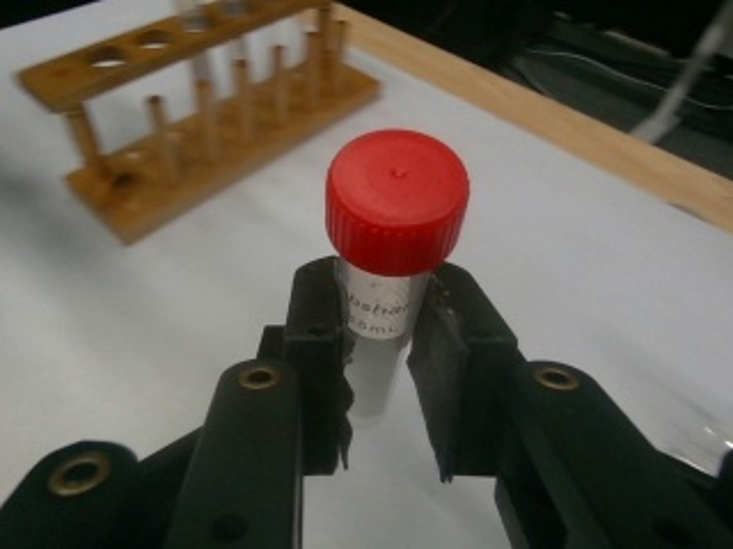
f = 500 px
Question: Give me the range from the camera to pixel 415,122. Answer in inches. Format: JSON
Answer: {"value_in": 15.6}

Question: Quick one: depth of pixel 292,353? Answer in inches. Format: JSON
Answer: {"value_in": 3.0}

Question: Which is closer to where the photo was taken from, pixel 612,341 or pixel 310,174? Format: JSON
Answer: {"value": "pixel 612,341"}

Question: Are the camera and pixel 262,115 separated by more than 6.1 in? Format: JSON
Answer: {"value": true}

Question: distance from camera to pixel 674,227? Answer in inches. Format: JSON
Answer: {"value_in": 13.5}

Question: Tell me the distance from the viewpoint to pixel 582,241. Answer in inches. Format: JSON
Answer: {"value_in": 12.9}

